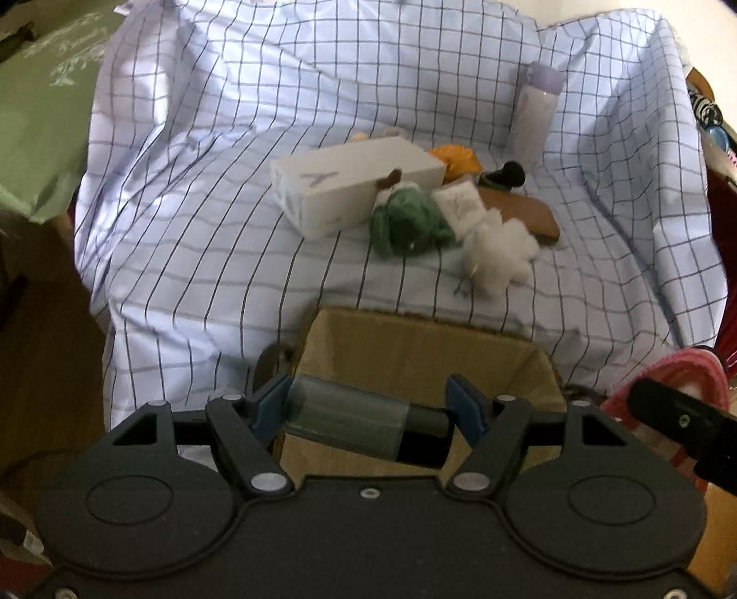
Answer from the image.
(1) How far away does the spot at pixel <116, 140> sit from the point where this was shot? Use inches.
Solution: 11.3 inches
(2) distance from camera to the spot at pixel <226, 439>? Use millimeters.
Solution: 71 millimeters
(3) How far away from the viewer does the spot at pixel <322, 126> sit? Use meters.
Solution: 0.516 meters
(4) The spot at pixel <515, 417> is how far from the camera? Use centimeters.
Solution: 8.4 centimeters
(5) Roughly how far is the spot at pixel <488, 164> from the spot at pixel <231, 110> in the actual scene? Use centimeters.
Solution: 42.8 centimeters
